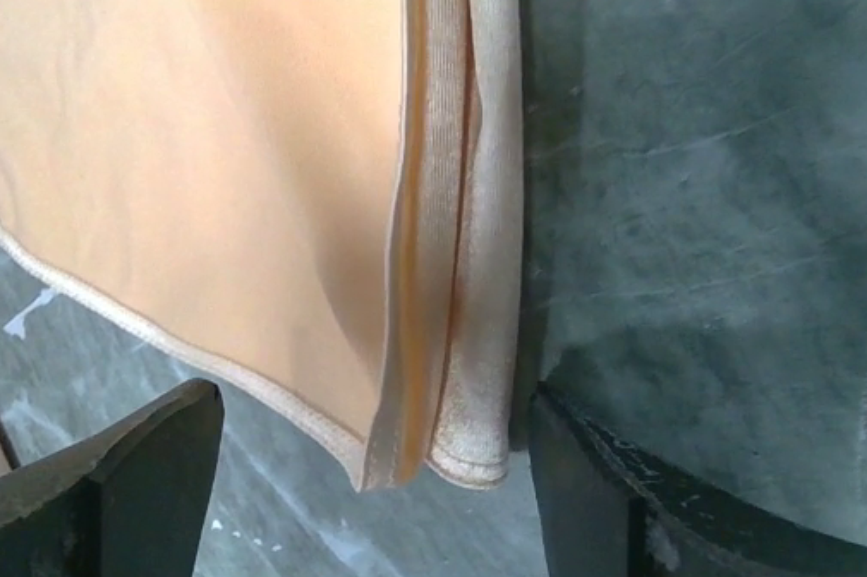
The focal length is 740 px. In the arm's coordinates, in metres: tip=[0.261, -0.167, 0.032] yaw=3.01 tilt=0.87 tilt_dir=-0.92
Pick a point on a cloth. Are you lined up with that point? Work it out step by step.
Cloth: at (241, 48)
Where the gripper would land if it went straight down: (395, 378)
Gap right in the picture ~ -0.062 m
Gap up in the picture ~ 0.065 m
Picture right, in the arm's axes = (cos(yaw), sin(yaw)) = (cos(3.01), sin(3.01)) = (-0.991, 0.131)
Picture up, in the arm's axes = (-sin(yaw), cos(yaw)) = (-0.131, -0.991)
Move = gap right * picture right + gap up * picture up = -0.062 * (-0.991, 0.131) + 0.065 * (-0.131, -0.991) = (0.053, -0.073) m
Target = tip + move = (0.261, -0.167) + (0.053, -0.073) = (0.314, -0.240) m
Distance to move = sqrt(0.053**2 + (-0.073)**2) = 0.090 m
Lined up (within 0.02 m)? 0.090 >= 0.02, so no
